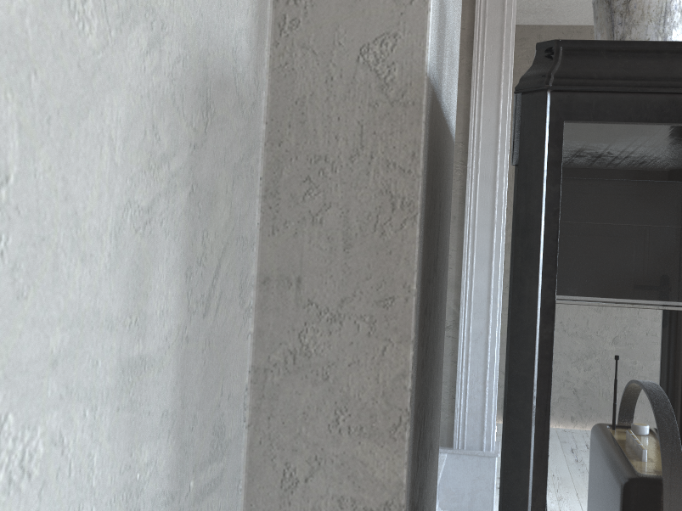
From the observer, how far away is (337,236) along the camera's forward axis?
90 centimetres

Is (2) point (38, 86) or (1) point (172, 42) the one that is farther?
(1) point (172, 42)

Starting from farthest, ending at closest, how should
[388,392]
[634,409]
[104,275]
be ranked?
[388,392], [634,409], [104,275]

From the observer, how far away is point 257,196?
915 mm

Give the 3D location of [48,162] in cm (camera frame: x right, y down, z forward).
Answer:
(-19, -6, 51)

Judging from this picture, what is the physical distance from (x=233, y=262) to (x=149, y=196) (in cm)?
22

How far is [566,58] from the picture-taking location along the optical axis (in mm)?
784

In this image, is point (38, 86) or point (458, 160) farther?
point (458, 160)

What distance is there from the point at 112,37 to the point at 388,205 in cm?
39

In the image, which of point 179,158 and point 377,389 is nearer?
point 179,158

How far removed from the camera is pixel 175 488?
2.40 ft

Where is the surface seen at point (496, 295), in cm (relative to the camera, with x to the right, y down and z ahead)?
(80, 21, 381)

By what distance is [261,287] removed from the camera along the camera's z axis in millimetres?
914

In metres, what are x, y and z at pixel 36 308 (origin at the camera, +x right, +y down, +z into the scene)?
(-0.20, 0.03, 0.51)

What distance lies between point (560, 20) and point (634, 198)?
18.8 ft

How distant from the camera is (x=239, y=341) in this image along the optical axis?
88 centimetres

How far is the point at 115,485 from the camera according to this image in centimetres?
62

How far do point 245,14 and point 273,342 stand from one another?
38 centimetres

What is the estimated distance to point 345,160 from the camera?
897 mm

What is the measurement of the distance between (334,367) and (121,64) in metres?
0.44

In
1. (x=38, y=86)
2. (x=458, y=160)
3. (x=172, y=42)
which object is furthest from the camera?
(x=458, y=160)

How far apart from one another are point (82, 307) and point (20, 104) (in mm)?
153

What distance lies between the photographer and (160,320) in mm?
681
